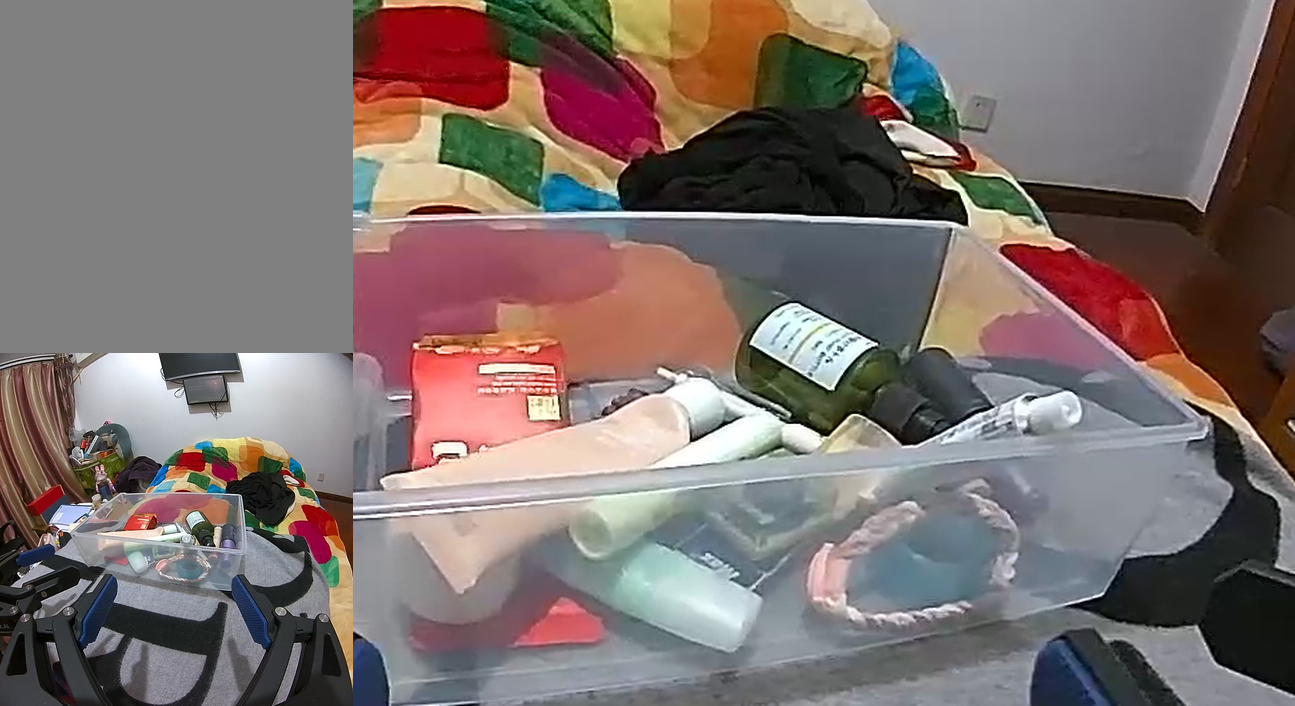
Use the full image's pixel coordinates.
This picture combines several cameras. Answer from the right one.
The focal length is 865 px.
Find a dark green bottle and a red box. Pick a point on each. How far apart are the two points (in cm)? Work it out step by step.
Dark green bottle: at (825, 369), depth ≈ 30.4 cm
Red box: at (488, 397), depth ≈ 28.2 cm
Difference in the image plane ≈ 11.5 cm
Depth difference = 30.4 - 28.2 = 2.2 cm
Distance = √(difference in the image plane² + depth difference²) = √(11.5² + 2.2²) = 11.7 cm
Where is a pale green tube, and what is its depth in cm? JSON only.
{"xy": [685, 601], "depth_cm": 20.1}
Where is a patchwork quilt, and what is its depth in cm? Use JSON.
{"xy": [572, 60], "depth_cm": 82.0}
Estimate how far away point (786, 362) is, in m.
0.312
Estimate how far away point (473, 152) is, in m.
0.698
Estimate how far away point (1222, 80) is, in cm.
209.1
